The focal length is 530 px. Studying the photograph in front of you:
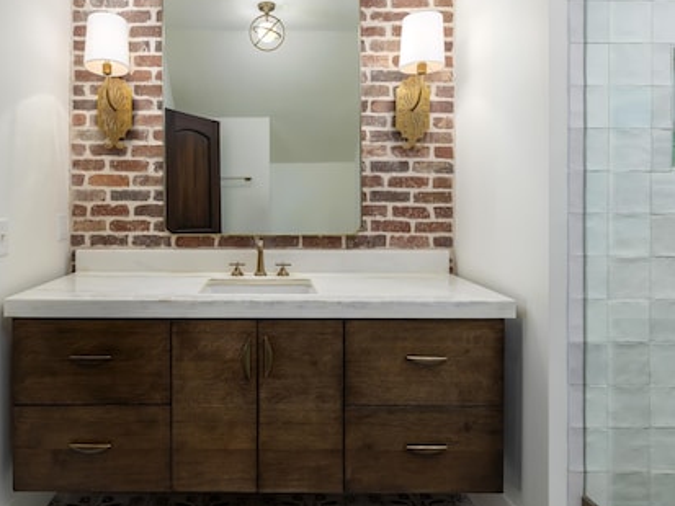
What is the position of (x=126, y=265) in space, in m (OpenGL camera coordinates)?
(-0.99, -0.06, -2.41)

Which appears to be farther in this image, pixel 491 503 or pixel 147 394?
pixel 491 503

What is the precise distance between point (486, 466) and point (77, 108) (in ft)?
7.36

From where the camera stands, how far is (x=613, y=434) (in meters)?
1.68

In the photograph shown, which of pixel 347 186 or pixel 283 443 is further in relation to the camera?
pixel 347 186

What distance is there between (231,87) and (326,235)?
0.82 meters

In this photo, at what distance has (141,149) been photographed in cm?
240

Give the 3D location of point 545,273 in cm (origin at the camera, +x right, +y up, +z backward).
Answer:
(63, -6, -173)

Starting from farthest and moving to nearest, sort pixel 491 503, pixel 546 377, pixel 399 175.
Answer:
pixel 399 175
pixel 491 503
pixel 546 377

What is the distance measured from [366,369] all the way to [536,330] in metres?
0.55

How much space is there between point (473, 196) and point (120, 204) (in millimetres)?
1600

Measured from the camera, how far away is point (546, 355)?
67.6 inches

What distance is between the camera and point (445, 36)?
2.50 m

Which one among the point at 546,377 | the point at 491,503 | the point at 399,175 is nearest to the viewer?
the point at 546,377

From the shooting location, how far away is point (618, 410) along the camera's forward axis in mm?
1668

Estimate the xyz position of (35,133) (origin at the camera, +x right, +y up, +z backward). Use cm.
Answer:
(-120, 48, -197)

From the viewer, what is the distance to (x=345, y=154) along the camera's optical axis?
8.07 feet

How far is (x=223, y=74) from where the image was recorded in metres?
2.36

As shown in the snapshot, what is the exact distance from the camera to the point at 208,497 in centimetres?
222

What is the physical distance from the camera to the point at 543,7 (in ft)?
5.53

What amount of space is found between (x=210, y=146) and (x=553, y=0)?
147 centimetres

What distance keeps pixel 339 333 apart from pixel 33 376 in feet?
3.38

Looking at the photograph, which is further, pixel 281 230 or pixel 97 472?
pixel 281 230
